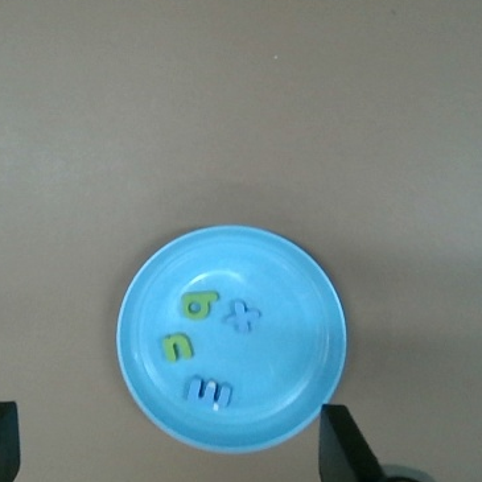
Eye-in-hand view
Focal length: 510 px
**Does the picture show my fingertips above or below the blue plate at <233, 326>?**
Below.

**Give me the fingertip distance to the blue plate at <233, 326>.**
12.0 in.

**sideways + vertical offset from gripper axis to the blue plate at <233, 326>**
1.5 in to the right; 1.7 in down.

